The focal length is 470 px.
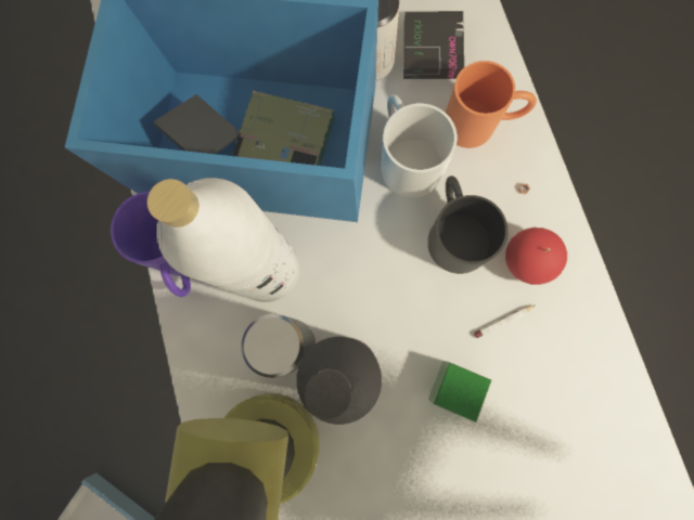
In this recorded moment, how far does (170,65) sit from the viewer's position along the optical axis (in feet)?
2.162

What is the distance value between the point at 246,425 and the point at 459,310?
0.305 m

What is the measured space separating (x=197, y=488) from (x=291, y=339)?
0.197m

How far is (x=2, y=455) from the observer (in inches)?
59.21

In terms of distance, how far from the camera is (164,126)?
1.884 feet

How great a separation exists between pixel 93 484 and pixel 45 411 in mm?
309

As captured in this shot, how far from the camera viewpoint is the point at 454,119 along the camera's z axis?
0.589 m

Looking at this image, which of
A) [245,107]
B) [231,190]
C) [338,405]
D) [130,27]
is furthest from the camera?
[245,107]

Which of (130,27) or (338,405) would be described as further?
(130,27)

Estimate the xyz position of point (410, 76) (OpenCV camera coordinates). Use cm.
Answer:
(8.9, -25.7, 65.3)

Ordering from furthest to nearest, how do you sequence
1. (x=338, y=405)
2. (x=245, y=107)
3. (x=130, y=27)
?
(x=245, y=107)
(x=130, y=27)
(x=338, y=405)

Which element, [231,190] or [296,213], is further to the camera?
[296,213]

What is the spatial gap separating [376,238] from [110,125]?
13.67 inches

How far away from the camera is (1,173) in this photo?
1672 millimetres

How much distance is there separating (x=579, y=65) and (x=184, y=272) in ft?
5.658

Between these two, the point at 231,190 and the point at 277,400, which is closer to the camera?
the point at 231,190

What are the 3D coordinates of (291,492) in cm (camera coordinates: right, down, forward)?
(-6.5, 26.9, 54.1)

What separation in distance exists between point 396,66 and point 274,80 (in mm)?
174

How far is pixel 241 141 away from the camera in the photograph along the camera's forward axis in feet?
2.044

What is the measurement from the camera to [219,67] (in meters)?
0.648

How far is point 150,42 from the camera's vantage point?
0.599m

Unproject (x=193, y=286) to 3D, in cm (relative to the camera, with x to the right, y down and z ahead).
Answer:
(-20.5, 3.5, 62.3)

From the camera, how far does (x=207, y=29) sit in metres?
0.567
